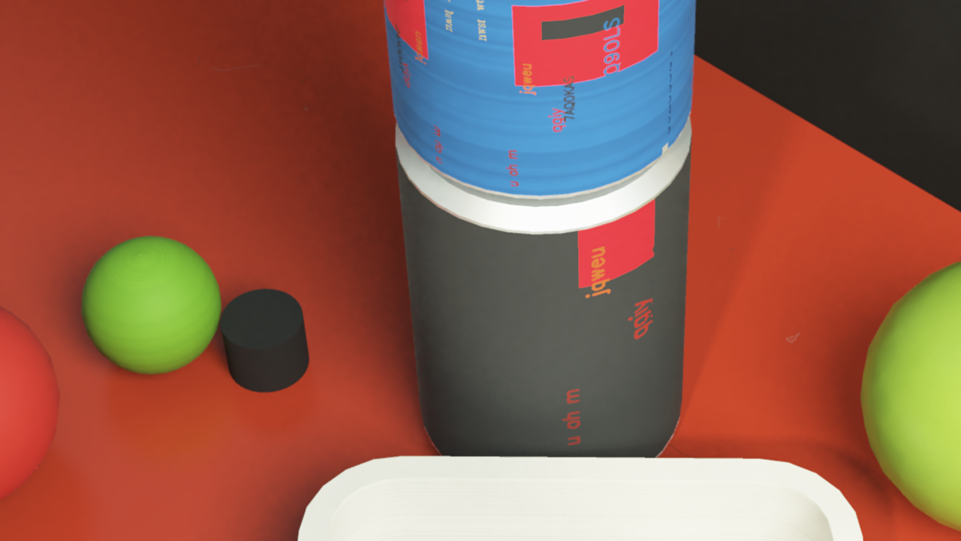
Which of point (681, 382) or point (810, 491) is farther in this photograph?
point (681, 382)

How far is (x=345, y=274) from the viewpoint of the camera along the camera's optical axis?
65.9cm

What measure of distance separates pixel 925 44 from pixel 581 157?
415 millimetres

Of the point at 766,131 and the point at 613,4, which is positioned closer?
the point at 613,4

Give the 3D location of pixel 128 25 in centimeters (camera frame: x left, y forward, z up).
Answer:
(12.1, 74.8, 8.4)

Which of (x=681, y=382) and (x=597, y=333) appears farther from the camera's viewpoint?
(x=681, y=382)

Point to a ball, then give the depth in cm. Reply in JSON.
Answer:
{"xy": [151, 305], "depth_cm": 60.5}

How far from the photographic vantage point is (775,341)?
63.2cm

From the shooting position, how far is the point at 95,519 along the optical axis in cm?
59.6

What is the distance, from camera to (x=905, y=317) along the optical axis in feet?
1.830

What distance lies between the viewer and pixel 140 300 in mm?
605

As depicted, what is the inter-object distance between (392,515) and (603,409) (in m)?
0.062

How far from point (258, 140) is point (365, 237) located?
0.194ft

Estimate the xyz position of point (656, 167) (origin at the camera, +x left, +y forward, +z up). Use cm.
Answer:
(-4.3, 52.6, 2.5)

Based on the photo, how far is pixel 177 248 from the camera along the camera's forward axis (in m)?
0.618

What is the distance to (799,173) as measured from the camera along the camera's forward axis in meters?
0.682

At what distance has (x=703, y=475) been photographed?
554mm

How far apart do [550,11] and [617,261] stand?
0.265ft
